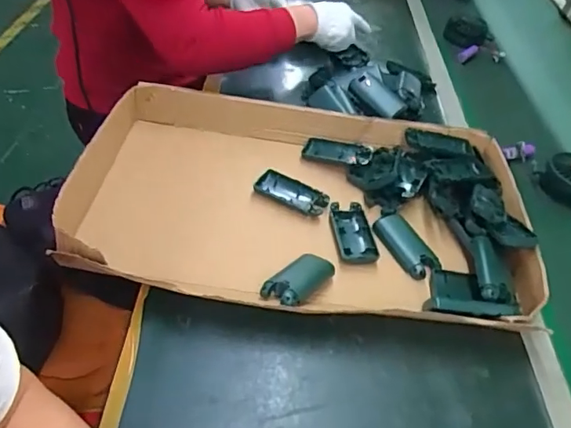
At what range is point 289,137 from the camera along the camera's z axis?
72.7 cm

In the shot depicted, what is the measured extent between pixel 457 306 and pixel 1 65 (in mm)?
1956

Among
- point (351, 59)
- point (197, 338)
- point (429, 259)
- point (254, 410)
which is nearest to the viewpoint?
point (254, 410)

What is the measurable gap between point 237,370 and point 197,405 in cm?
4.9

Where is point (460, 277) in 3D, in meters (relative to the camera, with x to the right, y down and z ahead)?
(0.197, 0.071, 0.569)

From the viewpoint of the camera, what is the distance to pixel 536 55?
142.4cm

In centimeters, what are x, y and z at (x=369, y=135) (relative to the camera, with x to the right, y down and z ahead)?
(11.8, -11.1, 71.2)

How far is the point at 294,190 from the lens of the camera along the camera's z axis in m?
0.649

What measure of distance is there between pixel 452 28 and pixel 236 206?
699 mm

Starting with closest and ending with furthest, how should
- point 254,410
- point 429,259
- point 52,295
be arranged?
point 254,410, point 429,259, point 52,295

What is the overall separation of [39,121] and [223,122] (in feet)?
4.184

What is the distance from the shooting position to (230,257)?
60.0cm

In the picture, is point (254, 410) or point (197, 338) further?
point (197, 338)

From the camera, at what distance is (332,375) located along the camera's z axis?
1.581 ft

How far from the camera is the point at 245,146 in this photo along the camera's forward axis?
709 millimetres

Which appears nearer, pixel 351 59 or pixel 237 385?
pixel 237 385

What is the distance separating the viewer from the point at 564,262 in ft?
2.525

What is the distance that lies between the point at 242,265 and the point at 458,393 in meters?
0.268

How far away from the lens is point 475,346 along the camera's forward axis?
52.2 cm

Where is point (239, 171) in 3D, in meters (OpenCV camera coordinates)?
(-0.059, -0.055, 0.651)

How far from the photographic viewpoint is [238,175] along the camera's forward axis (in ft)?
2.123

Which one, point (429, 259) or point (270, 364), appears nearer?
point (270, 364)

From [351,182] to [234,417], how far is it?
34.8cm
